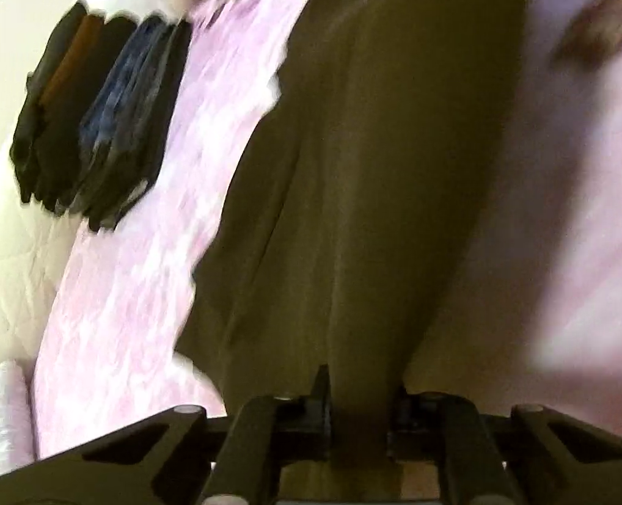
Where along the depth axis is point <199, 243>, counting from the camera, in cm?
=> It's 38.9 centimeters away.
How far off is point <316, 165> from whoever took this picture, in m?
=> Maybe 0.245 meters.
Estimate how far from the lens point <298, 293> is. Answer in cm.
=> It's roughly 23.1 centimeters from the lens.
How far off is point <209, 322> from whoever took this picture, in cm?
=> Somewhere near 29.5 centimeters.
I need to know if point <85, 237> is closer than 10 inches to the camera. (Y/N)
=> N
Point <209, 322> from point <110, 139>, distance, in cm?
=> That's roughly 38.9 centimeters.
